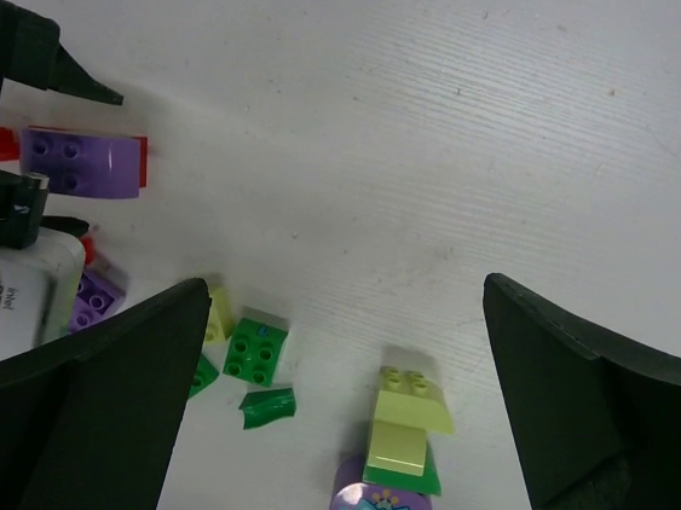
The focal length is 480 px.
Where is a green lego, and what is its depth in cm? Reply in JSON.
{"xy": [255, 342], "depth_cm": 29.0}
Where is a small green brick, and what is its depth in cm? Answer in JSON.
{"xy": [427, 484], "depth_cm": 27.7}
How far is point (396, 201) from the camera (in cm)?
28.9
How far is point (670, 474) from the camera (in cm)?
6.2
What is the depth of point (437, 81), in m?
0.276
